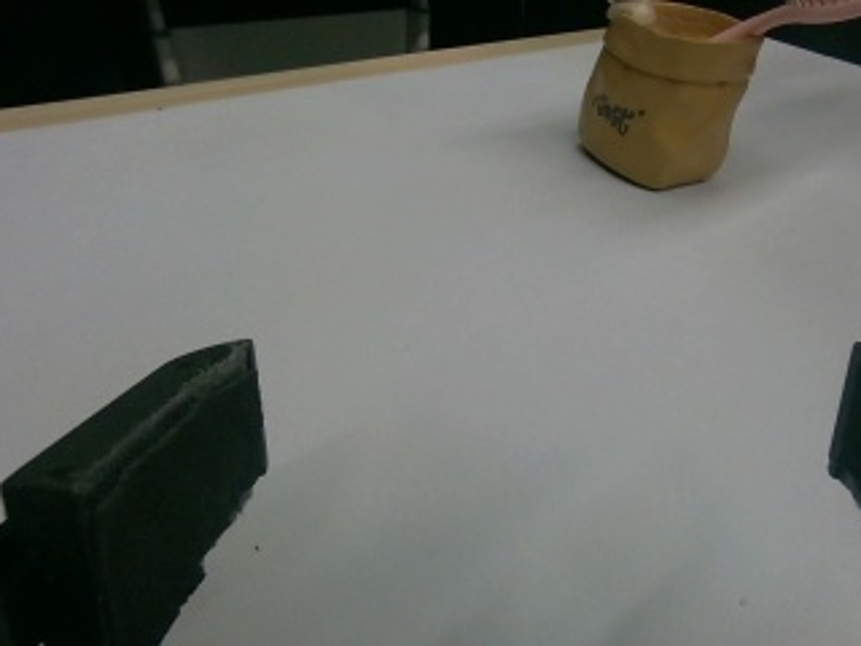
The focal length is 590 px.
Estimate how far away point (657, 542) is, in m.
0.158
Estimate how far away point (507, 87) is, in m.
0.420
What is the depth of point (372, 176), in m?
0.299
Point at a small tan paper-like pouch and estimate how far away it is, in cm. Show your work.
Location: (668, 87)
Opposite edges: (592, 70), (733, 117)
Size in pixels = √((733 − 592)² + (117 − 70)²) = 149 px
True size ≈ 7.7 cm
Distance from the camera = focal length × true size / size in pixels = 590 × 7.7 / 149 = 30.5 cm
